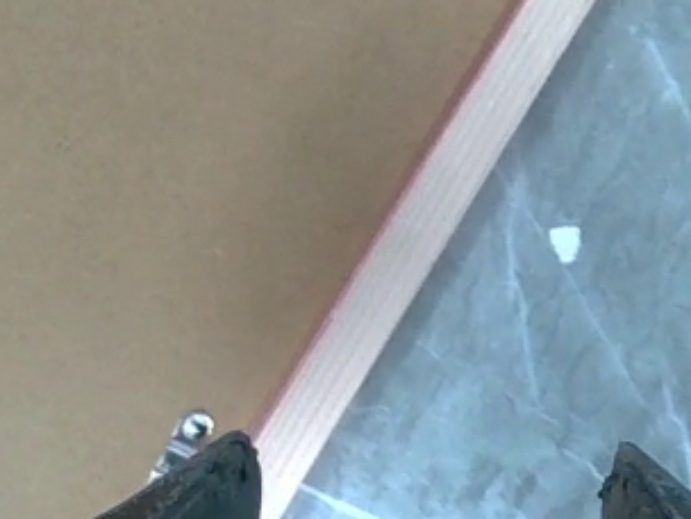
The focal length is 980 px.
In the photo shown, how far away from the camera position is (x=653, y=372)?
10.16 inches

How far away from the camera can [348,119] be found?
25.0 cm

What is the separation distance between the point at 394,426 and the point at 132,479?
0.214 feet

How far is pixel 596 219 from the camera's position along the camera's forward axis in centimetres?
25.7

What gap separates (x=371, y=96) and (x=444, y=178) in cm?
2.7

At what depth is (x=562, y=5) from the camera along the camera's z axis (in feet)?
0.816

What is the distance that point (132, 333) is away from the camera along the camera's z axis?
0.798 feet

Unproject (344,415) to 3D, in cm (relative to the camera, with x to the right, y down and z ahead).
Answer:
(0.0, 4.0, 24.9)

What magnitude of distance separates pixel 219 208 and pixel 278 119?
0.026 m

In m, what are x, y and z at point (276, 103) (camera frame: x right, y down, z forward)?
(-0.016, -0.038, 0.248)

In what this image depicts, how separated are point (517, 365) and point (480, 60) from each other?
3.09 inches

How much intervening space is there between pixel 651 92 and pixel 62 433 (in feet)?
0.568

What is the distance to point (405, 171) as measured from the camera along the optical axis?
0.250 m

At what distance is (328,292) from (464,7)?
0.080 meters

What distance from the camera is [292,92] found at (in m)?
0.248

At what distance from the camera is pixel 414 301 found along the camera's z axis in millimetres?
251

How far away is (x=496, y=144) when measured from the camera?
250 mm

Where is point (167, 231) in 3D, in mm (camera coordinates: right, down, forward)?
(-42, -6, 244)
